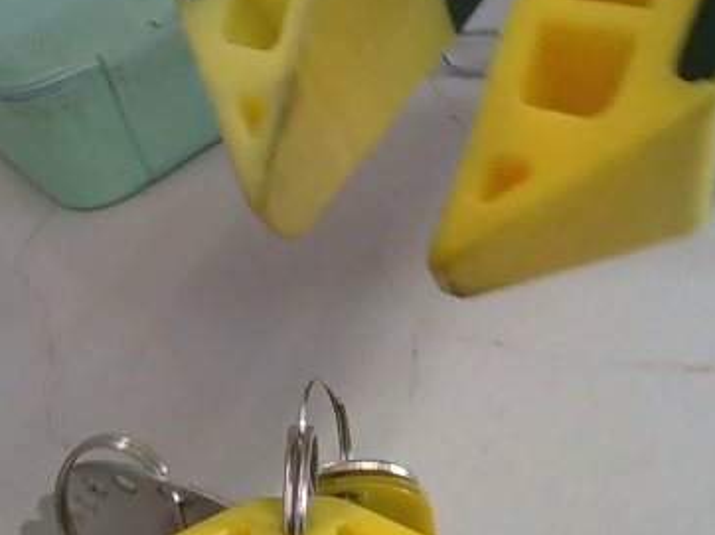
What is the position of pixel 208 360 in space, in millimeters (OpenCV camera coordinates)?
(-68, 42, 349)

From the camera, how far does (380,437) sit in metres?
0.305

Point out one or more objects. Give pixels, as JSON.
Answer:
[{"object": "keyring", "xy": [297, 466]}]

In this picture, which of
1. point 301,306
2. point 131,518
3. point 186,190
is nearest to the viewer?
point 131,518

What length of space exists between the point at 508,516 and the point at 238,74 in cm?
21.2

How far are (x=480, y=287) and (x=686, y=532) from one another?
201 millimetres

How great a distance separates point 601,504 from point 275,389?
0.439 ft

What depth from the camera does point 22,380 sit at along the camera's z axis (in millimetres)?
358

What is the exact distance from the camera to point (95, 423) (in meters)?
0.332

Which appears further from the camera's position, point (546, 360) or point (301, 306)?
point (301, 306)

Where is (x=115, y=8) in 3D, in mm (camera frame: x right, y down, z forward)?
(-141, -151, 437)

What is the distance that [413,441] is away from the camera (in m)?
0.301

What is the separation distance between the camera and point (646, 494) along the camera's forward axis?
0.273m

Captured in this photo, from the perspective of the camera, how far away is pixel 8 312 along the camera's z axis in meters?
0.396

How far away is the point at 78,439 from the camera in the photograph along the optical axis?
0.327 m

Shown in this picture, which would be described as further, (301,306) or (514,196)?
(301,306)

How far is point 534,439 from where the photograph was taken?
0.295 metres

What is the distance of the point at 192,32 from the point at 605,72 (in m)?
0.058
